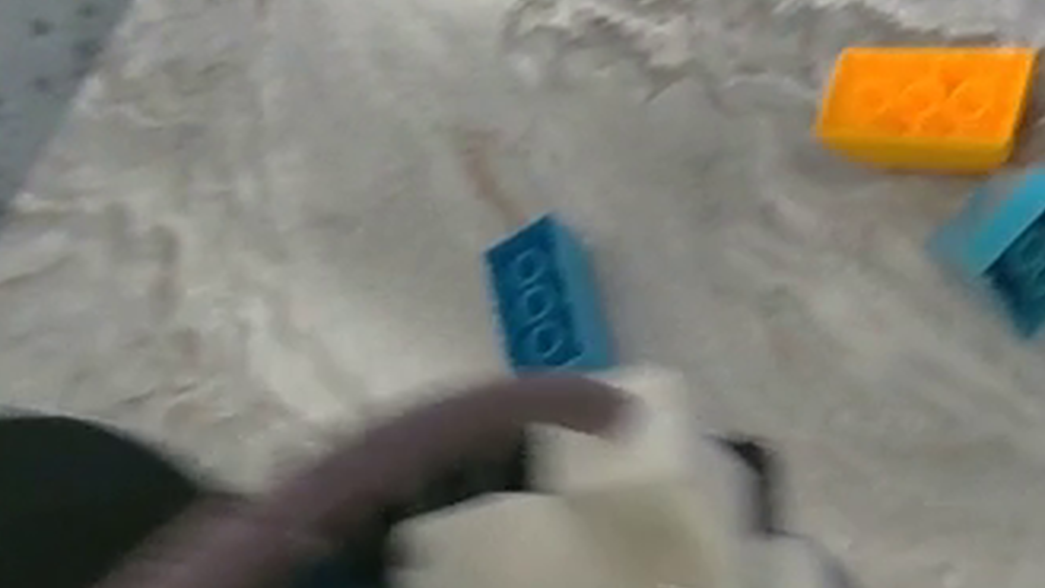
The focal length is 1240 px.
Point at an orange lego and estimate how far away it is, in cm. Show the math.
Position in the image: (906, 109)
Opposite edges: (821, 111), (1021, 111)
Apparent size = 1021 - 821 = 200 px
True size: about 6.4 cm
Depth = focal length * true size / apparent size = 1240 * 6.4 / 200 = 39.7 cm
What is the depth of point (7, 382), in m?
0.637
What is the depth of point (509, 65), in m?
0.518
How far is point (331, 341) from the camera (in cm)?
51.6
